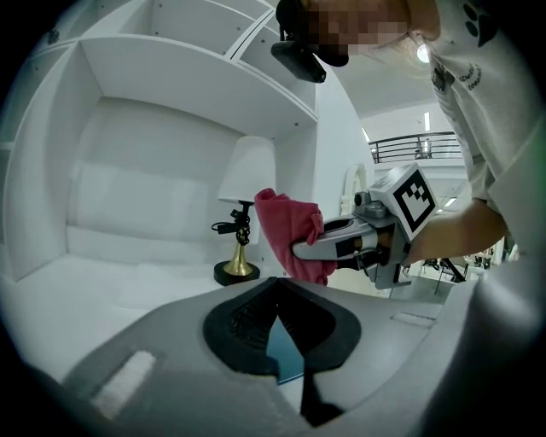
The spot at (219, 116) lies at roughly 33.0 cm from the camera.
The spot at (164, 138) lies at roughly 28.5 cm from the camera.
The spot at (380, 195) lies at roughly 11.9 cm from the camera.
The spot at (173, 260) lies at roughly 31.5 cm from the camera.
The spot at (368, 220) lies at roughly 13.2 cm from the camera.
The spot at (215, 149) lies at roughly 38.8 cm from the camera.
